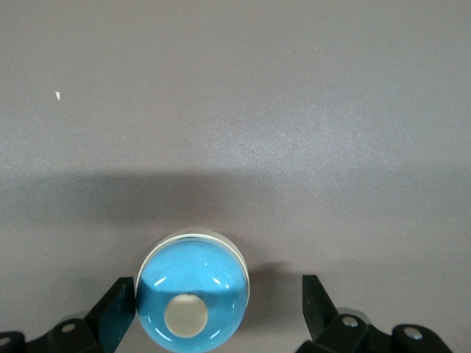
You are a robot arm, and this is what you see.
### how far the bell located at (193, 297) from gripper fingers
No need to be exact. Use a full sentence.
The gap from the gripper tips to the bell located at (193, 297) is around 4 cm.

